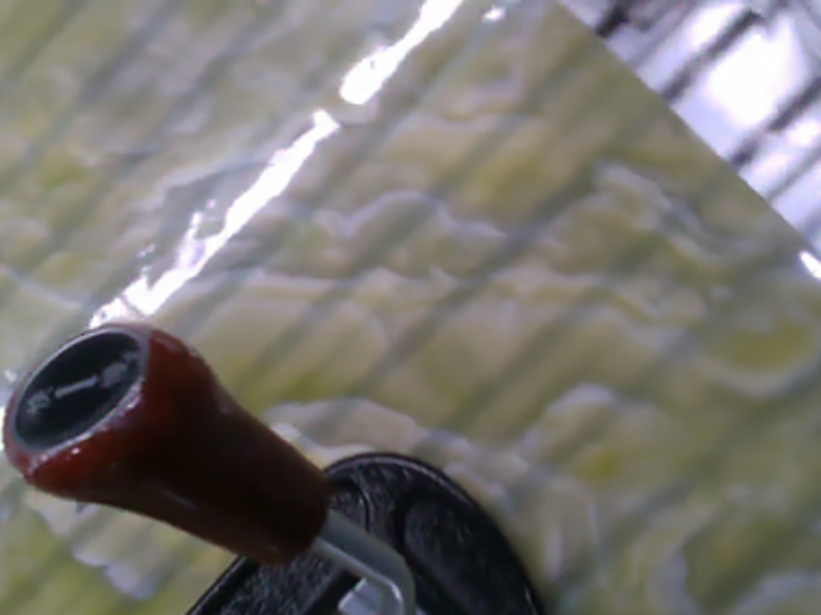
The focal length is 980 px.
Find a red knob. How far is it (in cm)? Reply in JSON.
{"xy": [133, 436], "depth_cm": 20.4}
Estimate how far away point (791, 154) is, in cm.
39.1
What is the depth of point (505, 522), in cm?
41.0
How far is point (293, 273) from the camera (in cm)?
44.3
